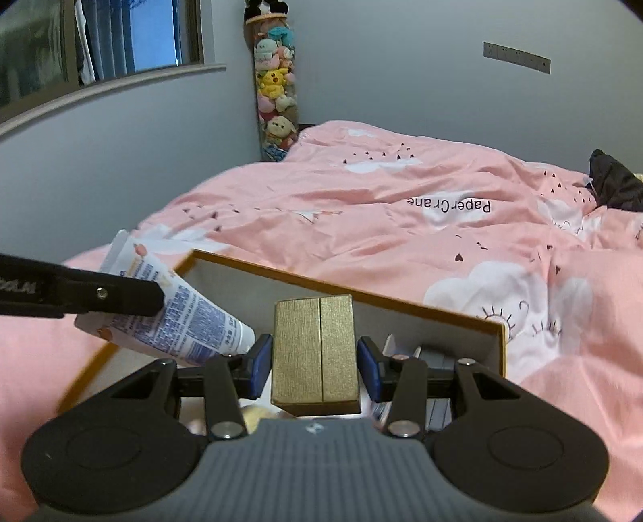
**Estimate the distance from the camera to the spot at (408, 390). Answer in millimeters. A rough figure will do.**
74 millimetres

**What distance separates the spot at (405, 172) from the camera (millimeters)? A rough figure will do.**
629 millimetres

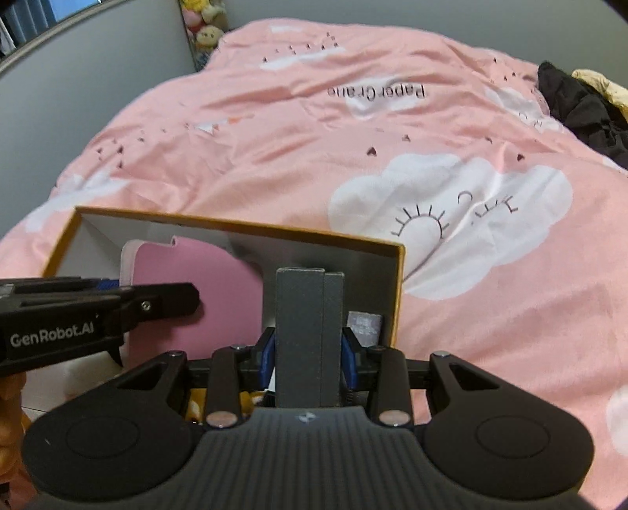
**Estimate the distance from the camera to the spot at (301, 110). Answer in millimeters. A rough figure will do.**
439 millimetres

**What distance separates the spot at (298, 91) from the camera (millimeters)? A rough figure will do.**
459 millimetres

